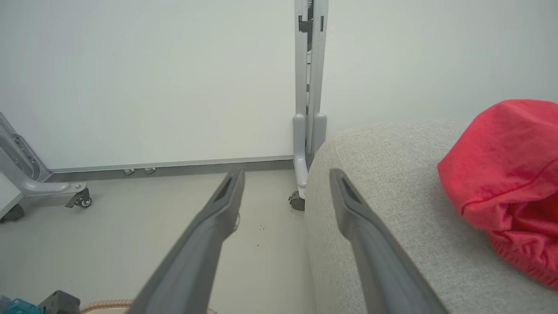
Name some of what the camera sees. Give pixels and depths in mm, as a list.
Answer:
- plain red shirt (505, 174): 148 mm

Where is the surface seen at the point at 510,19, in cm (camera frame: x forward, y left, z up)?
(53.3, -62.7, 37.1)

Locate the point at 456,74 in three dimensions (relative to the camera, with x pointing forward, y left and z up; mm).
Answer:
(619, -531, 243)

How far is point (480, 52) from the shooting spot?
1.910ft

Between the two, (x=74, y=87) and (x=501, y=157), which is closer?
(x=501, y=157)

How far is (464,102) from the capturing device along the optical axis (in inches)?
26.42

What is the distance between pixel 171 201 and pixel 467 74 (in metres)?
1.017

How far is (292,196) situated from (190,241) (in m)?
0.609

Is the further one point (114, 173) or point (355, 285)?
point (114, 173)

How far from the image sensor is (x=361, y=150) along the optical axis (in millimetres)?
322

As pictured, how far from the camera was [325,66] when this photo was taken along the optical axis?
602mm

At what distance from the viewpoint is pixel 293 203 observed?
25.72 inches

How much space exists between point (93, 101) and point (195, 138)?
0.316m

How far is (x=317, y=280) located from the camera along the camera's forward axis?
329 mm

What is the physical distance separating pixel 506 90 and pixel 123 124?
1.237 m

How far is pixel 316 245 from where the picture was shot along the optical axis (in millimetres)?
330

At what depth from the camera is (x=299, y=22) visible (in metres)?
0.542

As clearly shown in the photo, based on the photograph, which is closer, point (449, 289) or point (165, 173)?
point (449, 289)
